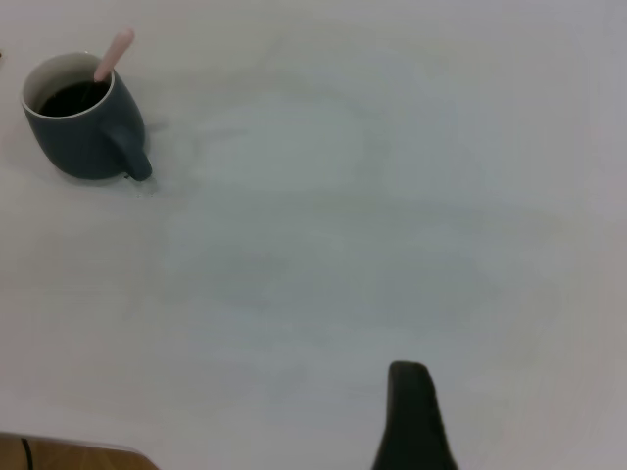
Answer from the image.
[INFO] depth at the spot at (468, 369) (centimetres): 50
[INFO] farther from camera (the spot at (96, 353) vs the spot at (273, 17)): spot at (273, 17)
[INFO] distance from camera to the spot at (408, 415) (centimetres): 10
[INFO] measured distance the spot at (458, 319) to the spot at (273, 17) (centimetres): 42
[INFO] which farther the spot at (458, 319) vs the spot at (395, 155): spot at (395, 155)
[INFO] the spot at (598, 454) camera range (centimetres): 47
